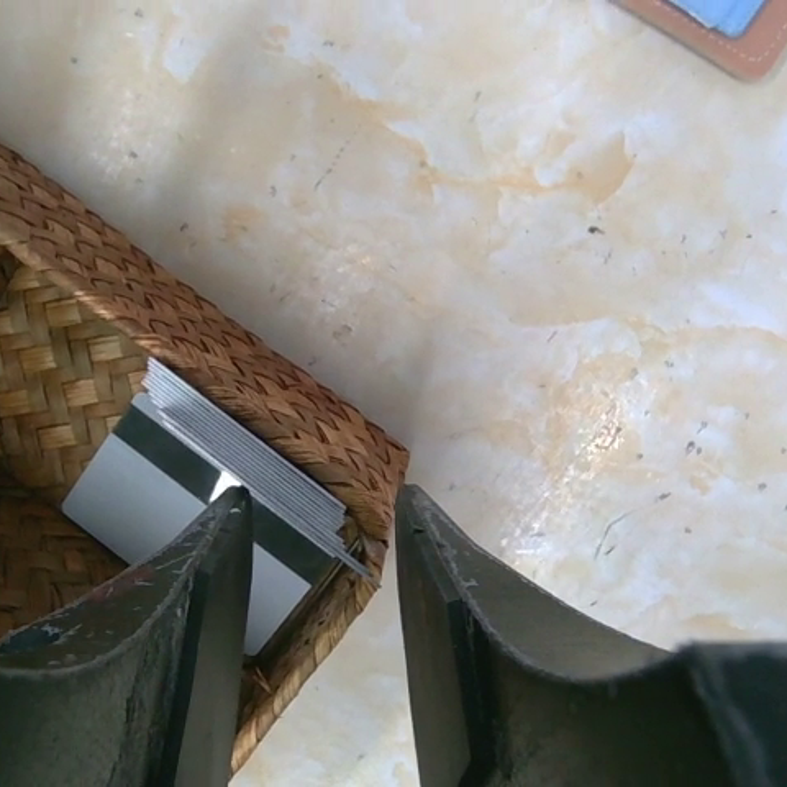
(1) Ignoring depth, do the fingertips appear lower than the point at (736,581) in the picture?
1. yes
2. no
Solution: 2.
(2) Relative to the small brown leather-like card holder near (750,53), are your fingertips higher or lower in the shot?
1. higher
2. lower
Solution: 2.
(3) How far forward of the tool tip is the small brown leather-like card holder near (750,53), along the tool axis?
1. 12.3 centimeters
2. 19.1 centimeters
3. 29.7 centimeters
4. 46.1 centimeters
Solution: 1.
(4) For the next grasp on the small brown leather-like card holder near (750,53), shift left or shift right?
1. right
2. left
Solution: 1.
